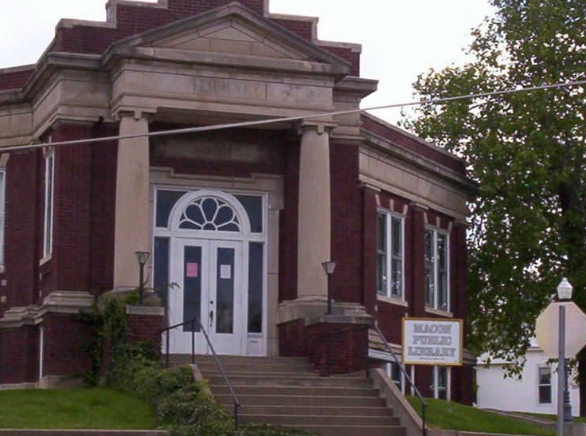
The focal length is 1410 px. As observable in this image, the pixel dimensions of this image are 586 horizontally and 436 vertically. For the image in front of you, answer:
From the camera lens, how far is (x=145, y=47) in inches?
1048

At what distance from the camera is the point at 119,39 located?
2755 cm

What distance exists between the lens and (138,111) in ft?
87.0

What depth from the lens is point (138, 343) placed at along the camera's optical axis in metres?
24.9

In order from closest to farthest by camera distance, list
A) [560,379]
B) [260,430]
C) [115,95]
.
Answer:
[560,379]
[260,430]
[115,95]

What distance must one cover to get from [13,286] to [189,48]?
6267mm

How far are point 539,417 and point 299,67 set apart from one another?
46.7 feet

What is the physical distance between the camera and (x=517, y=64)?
3764 centimetres

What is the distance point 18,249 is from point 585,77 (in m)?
15.7

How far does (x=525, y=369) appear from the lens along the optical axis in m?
65.5

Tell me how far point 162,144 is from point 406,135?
8170mm

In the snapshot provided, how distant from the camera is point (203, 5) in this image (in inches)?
1110

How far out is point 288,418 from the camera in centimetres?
2291

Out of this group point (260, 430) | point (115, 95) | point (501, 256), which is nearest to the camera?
point (260, 430)

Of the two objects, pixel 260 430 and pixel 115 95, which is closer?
pixel 260 430

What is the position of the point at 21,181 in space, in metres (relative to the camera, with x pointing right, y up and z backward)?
(-5.63, 0.76, -29.28)

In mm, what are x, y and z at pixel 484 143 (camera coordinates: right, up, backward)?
(4874, 1905, -36024)

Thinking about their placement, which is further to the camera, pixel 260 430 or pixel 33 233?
pixel 33 233

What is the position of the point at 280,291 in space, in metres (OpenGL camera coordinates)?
(-0.25, -1.48, -28.54)

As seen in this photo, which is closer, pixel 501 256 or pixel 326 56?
pixel 326 56

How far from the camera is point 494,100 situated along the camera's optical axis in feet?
124

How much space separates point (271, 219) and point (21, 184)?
207 inches

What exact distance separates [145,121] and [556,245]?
43.4 ft
